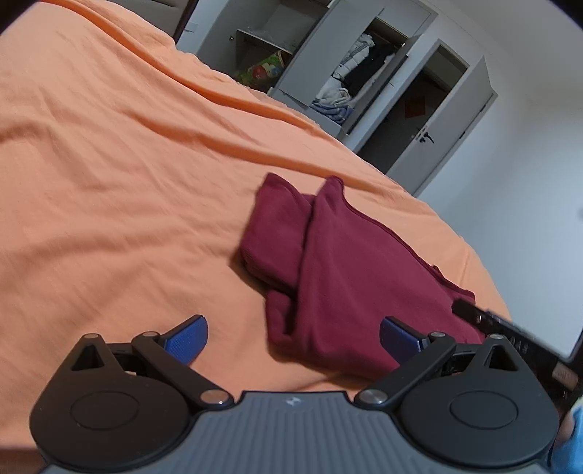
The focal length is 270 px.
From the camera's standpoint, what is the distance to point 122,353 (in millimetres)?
80

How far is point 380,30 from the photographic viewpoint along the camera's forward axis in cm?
206.2

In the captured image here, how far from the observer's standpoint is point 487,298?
57.2 cm

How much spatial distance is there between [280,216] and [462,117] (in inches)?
109.02

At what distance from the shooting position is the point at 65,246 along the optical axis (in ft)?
0.35

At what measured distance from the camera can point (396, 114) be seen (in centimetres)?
367.4

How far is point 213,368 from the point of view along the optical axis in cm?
12.7

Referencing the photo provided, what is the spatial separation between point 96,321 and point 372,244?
0.29m

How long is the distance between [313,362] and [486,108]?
3.23 m

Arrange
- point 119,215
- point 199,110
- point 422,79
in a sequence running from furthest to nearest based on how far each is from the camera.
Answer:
point 422,79 → point 199,110 → point 119,215

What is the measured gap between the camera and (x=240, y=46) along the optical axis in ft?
8.04

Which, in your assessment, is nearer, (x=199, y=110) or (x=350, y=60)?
(x=199, y=110)

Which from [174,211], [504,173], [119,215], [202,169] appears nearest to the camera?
[119,215]

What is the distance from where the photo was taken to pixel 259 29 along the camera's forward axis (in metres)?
2.44

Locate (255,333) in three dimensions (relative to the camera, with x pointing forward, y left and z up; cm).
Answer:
(16.3, 2.6, -5.2)

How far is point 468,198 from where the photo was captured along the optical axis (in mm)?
2437

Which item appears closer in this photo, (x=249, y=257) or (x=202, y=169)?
(x=249, y=257)

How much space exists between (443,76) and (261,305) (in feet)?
11.92

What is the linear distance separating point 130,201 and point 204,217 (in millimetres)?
67

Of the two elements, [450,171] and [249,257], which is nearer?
[249,257]

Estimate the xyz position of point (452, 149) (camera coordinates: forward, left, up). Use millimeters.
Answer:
(2465, -1680, 1081)

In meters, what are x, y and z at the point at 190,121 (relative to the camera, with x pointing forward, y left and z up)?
(0.310, 0.140, 0.168)

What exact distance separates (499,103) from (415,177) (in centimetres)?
140.4
